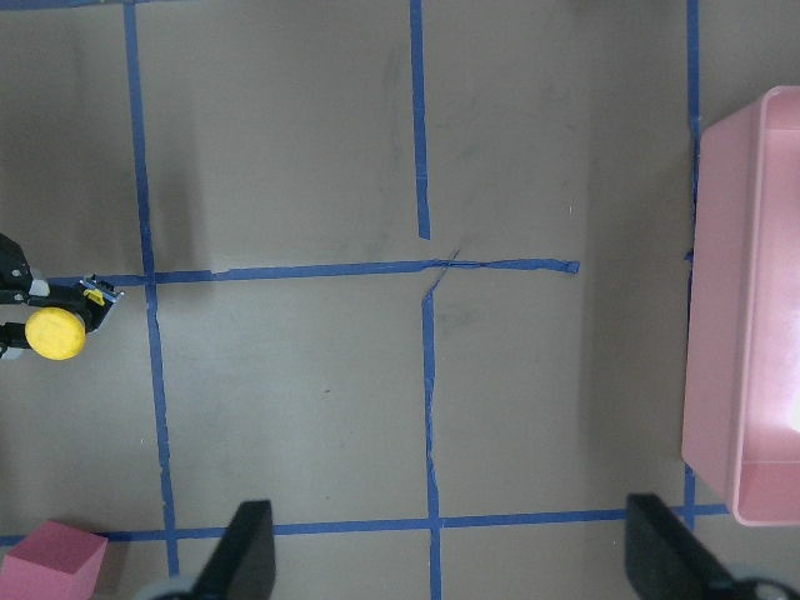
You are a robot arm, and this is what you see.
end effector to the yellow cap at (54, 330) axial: 9.3 inches
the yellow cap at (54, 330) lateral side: Left
